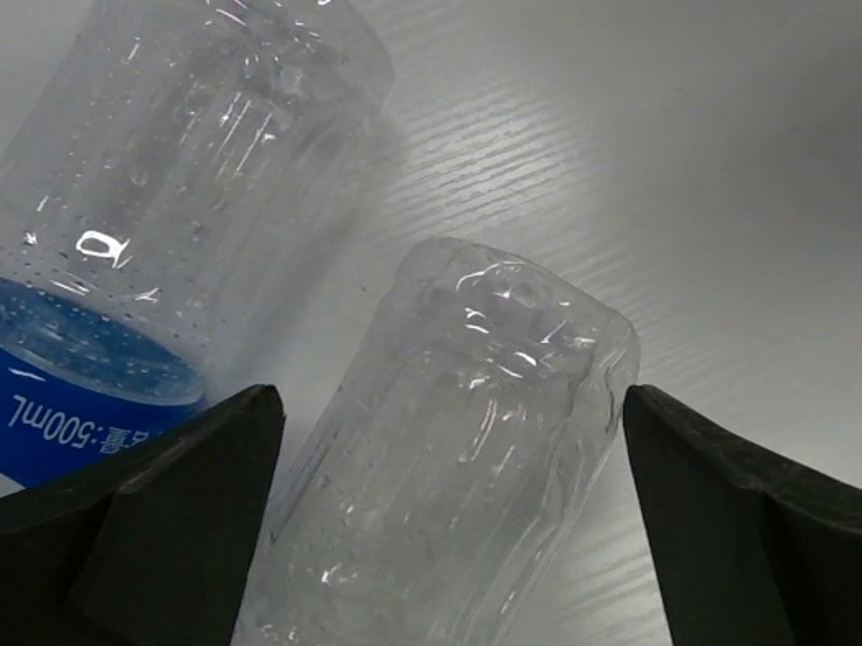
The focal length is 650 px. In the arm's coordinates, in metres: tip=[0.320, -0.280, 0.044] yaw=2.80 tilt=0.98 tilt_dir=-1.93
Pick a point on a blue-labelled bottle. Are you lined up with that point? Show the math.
Blue-labelled bottle: pixel (117, 259)
Where the gripper would land if lowered straight down: (452, 395)
Offset right in the picture ≈ -0.090 m
Offset up in the picture ≈ 0.037 m
Picture right, in the arm's axes = (cos(yaw), sin(yaw)) = (cos(2.80), sin(2.80)) = (-0.942, 0.335)
Picture up, in the arm's axes = (-sin(yaw), cos(yaw)) = (-0.335, -0.942)
Move = offset right × picture right + offset up × picture up = -0.090 × (-0.942, 0.335) + 0.037 × (-0.335, -0.942) = (0.072, -0.065) m
Target = tip + move = (0.320, -0.280) + (0.072, -0.065) = (0.392, -0.345) m
Distance to move = √(0.072² + (-0.065)²) = 0.097 m
Lined up (within 0.02 m)? 0.097 ≥ 0.02, so no
